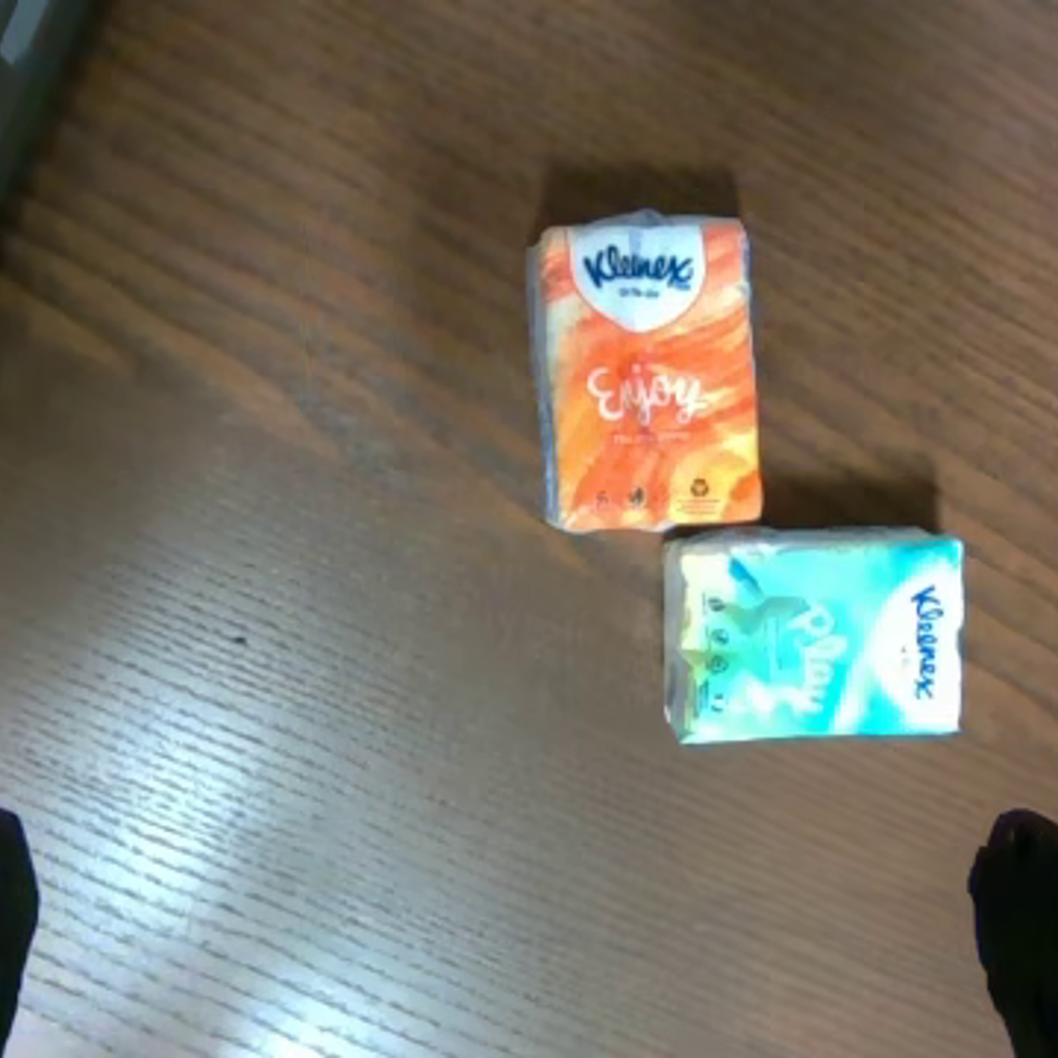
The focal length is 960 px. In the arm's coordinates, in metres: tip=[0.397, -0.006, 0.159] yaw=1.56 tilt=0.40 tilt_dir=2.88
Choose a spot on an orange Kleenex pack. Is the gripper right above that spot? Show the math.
Orange Kleenex pack: pixel (642, 277)
Where the gripper would land: (425, 614)
Error right in the picture: about 0.049 m
Error up in the picture: about 0.086 m
Picture right, in the arm's axes = (cos(yaw), sin(yaw)) = (cos(1.56), sin(1.56)) = (0.011, 1.000)
Picture up, in the arm's axes = (-sin(yaw), cos(yaw)) = (-1.000, 0.011)
Move = error right * picture right + error up * picture up = 0.049 * (0.011, 1.000) + 0.086 * (-1.000, 0.011) = (-0.085, 0.050) m
Goal = tip + move = (0.397, -0.006) + (-0.085, 0.050) = (0.312, 0.044) m
Distance to move = sqrt((-0.085)^2 + 0.050^2) = 0.099 m
Lined up (within 0.02 m)? 0.099 >= 0.02, so no
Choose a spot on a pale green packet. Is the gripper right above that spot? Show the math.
Pale green packet: pixel (812, 615)
Where the gripper would land: (425, 614)
Error right in the picture: about 0.094 m
Error up in the picture: about 0.004 m
Picture right, in the arm's axes = (cos(yaw), sin(yaw)) = (cos(1.56), sin(1.56)) = (0.011, 1.000)
Picture up, in the arm's axes = (-sin(yaw), cos(yaw)) = (-1.000, 0.011)
Move = error right * picture right + error up * picture up = 0.094 * (0.011, 1.000) + 0.004 * (-1.000, 0.011) = (-0.003, 0.094) m
Goal = tip + move = (0.397, -0.006) + (-0.003, 0.094) = (0.394, 0.088) m
Distance to move = sqrt((-0.003)^2 + 0.094^2) = 0.094 m
Lined up (within 0.02 m)? 0.094 >= 0.02, so no
